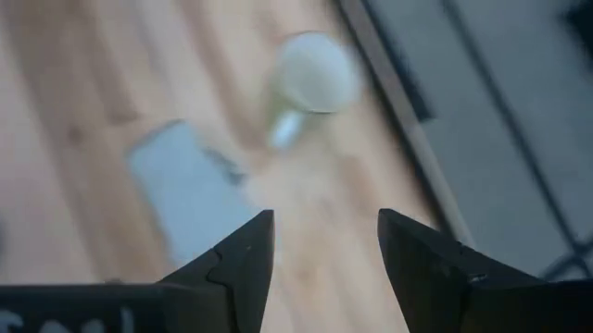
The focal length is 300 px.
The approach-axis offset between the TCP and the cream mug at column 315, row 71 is 24 cm.
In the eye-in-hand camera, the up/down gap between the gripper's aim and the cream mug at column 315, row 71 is 4 cm up.
